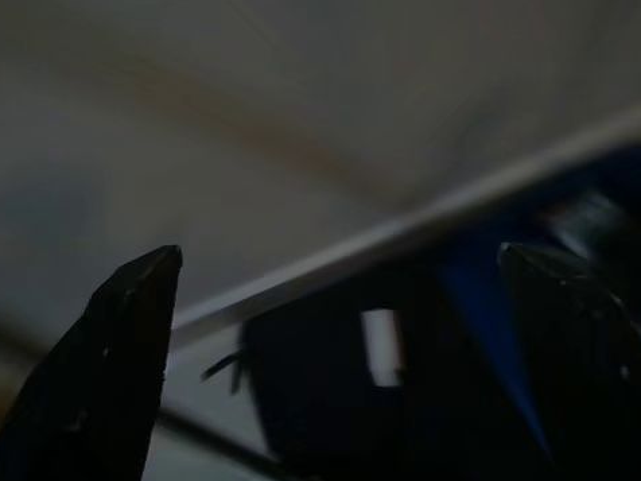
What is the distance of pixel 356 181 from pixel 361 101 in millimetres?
122

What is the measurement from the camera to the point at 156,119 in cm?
35.9

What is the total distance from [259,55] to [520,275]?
0.277 m

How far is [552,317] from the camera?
9.0 centimetres

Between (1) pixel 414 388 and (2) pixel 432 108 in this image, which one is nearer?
(2) pixel 432 108

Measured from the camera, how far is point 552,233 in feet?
2.213

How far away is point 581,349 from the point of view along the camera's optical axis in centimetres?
8.1

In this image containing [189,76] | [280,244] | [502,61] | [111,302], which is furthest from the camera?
[280,244]

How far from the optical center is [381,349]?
2.191ft

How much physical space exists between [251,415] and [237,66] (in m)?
0.493

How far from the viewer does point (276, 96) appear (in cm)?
37.9

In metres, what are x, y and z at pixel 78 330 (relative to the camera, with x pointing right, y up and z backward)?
(-0.036, -0.013, -0.082)

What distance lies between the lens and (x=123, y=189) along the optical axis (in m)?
0.411

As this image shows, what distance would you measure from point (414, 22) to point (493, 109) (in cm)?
17.0

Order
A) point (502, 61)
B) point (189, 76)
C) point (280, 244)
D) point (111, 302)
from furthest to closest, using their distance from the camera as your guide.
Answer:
point (280, 244)
point (502, 61)
point (189, 76)
point (111, 302)

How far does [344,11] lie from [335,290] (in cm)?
44.7

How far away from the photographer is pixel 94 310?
0.084 meters

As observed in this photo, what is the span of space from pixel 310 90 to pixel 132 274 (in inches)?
12.36

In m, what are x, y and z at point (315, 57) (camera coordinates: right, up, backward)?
(-0.003, 0.121, -0.357)

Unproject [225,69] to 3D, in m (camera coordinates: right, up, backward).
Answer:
(-0.060, 0.108, -0.340)

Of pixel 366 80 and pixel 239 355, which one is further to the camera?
pixel 239 355

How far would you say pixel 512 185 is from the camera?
65.5 cm

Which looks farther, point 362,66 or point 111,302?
point 362,66
